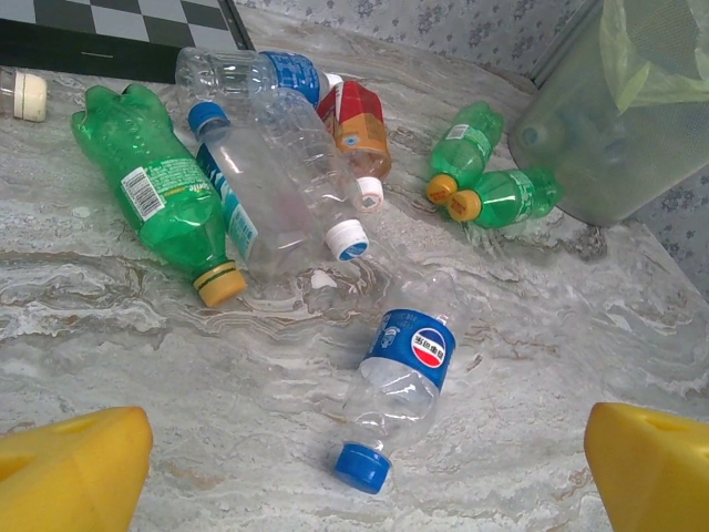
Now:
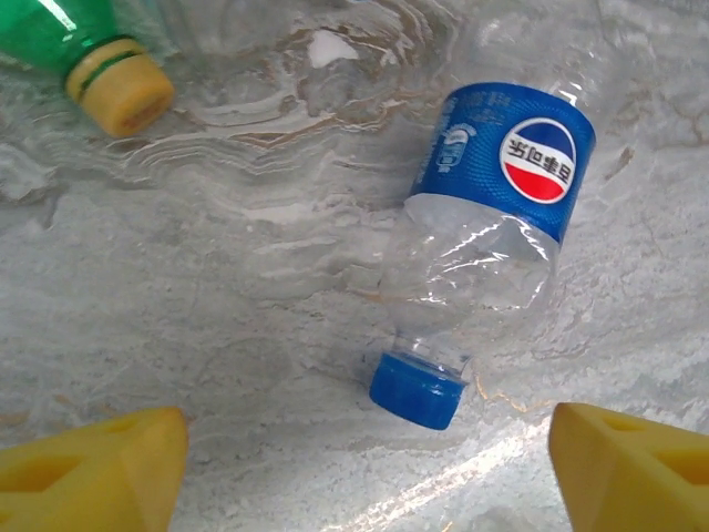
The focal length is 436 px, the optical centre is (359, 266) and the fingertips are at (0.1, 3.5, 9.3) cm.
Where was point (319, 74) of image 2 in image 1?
[315, 292]
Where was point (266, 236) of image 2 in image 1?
[279, 374]
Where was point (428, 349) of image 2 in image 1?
[370, 444]
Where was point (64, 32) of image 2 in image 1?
[209, 255]
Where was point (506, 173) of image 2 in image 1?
[414, 351]
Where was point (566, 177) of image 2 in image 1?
[441, 357]
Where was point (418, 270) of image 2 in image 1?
[368, 396]
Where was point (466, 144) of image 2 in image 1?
[395, 335]
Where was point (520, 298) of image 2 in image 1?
[420, 412]
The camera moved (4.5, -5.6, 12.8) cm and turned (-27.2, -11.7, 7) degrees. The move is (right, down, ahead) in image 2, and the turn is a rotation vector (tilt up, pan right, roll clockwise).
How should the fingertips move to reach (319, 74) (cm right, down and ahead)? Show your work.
Match in image 1: (315, 292)
Lens distortion: small
Corrected for the turn = (315, 292) rotated by (27.2, 11.7, -7) degrees = (396, 74)
Shift in x = 396 - 319 = 77 px
Pixels from centre = 396 - 359 = 37 px
Depth = (focal length * move right - pixels from centre * move ahead) / shift = (436 * 4.5 - 37 * 12.8) / 77 = (1962 - 473.6) / 77 = 1488.4 / 77 = 19.3 cm
Right of the camera = (x - centre x) * depth / focal length = (319 - 359) * 19.3 / 436 = -1.8 cm
Down from the camera = (y - centre y) * depth / focal length = (74 - 266) * 19.3 / 436 = -8.5 cm
From the fingertips = (right, down, depth) - fingertips = (-1.8, -8.5, 19.3) - (0.1, 3.5, 9.3) = (-1.9, -12.0, 10.0) cm
Between the fingers? no
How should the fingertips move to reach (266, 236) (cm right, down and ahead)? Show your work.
Match in image 1: (279, 374)
Lens distortion: small
Corrected for the turn = (279, 374) rotated by (27.2, 11.7, -7) degrees = (371, 166)
Shift in x = 371 - 266 = 105 px
Pixels from centre = 371 - 359 = 12 px
Depth = (focal length * move right - pixels from centre * move ahead) / shift = (436 * 4.5 - 12 * 12.8) / 105 = (1962 - 153.6) / 105 = 1808.4 / 105 = 17.2 cm
Right of the camera = (x - centre x) * depth / focal length = (266 - 359) * 17.2 / 436 = -3.7 cm
Down from the camera = (y - centre y) * depth / focal length = (236 - 266) * 17.2 / 436 = -1.2 cm
From the fingertips = (right, down, depth) - fingertips = (-3.7, -1.2, 17.2) - (0.1, 3.5, 9.3) = (-3.8, -4.7, 7.9) cm
Between the fingers? no
